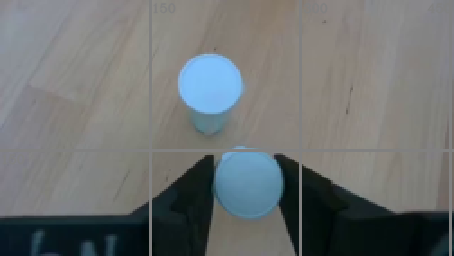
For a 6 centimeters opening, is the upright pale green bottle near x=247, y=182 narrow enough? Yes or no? yes
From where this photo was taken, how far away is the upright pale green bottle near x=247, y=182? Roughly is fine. 9 centimeters
